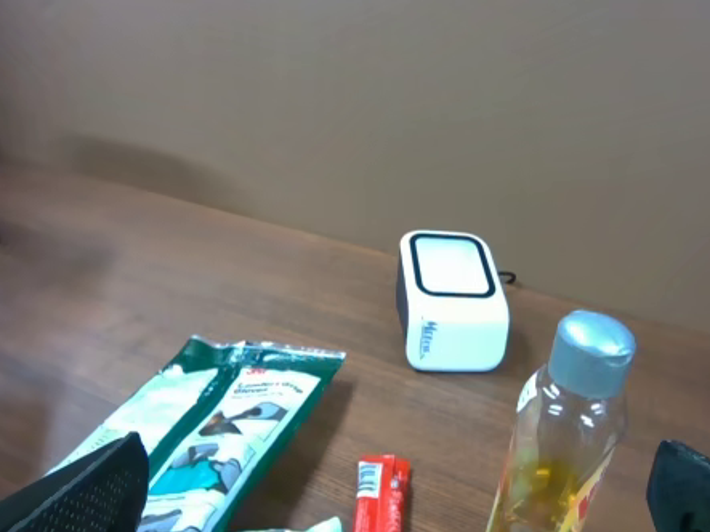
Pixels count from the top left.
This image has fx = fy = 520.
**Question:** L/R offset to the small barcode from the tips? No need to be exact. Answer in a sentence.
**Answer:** Centering the tool tip on the small barcode calls for a sideways translation of 2 cm left.

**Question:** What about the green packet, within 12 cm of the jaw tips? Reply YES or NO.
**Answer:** NO

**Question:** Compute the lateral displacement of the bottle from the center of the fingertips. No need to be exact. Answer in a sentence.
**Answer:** I need to move sideways to line up with the bottle, and the move is 7 cm right.

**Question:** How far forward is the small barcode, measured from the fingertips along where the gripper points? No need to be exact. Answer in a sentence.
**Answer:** Counting only the direction the gripper points, the small barcode is ahead of the jaw tips by 18 cm.

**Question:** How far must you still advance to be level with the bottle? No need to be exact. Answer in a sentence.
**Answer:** Depth-wise, along the approach, the bottle lies in front of the fingers by 9 cm.

